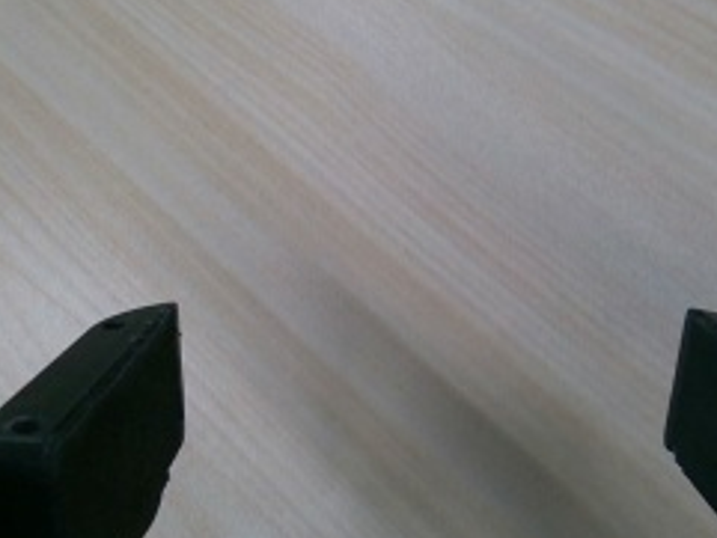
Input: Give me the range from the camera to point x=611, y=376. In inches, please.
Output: 5.2 in
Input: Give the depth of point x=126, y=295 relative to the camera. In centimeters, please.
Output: 15.4 cm
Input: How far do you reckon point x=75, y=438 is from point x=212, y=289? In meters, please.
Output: 0.086 m
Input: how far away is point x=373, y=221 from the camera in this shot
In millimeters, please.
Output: 148 mm
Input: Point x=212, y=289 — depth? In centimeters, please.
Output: 15.1 cm
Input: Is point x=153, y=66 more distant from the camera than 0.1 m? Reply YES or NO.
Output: YES
